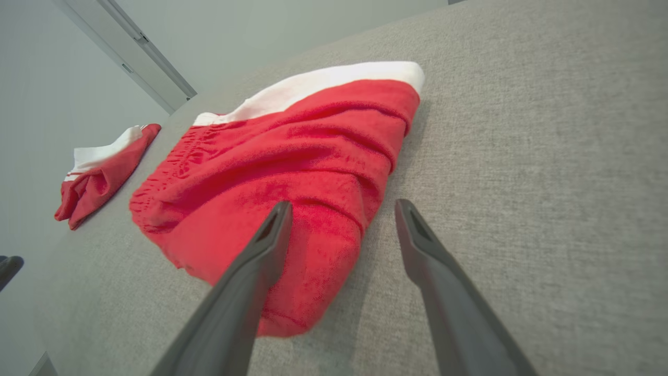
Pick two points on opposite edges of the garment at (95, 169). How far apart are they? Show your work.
True span ≈ 16.2 cm
Endpoints: (55, 218), (131, 127)
Span in the image = sqrt((131 - 55)^2 + (218 - 127)^2) = 119 px
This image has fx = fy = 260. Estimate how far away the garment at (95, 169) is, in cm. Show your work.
Distance = focal length * true span / span in the image = 260 * 16.2 / 119 = 35.4 cm
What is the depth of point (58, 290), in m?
0.271
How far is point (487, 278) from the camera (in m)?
0.093
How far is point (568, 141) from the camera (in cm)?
10.8
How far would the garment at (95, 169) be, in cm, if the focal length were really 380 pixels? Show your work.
Distance = focal length * true span / span in the image = 380 * 16.2 / 119 = 51.7 cm
